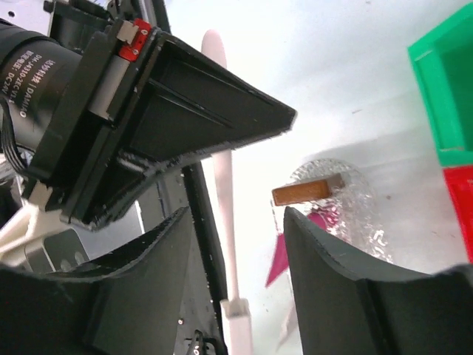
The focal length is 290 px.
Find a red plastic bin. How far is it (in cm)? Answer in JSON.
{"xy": [459, 177], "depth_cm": 26.0}
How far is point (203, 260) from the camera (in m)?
0.473
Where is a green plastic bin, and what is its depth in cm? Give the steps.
Position in the image: (440, 55)
Edge pixels: (440, 24), (440, 163)
Size in pixels = 163 - 24 = 139 px
Actual size ≈ 12.3 cm
Depth = focal length × actual size / size in pixels = 290 × 12.3 / 139 = 25.7 cm
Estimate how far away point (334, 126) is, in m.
0.346
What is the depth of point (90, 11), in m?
0.391
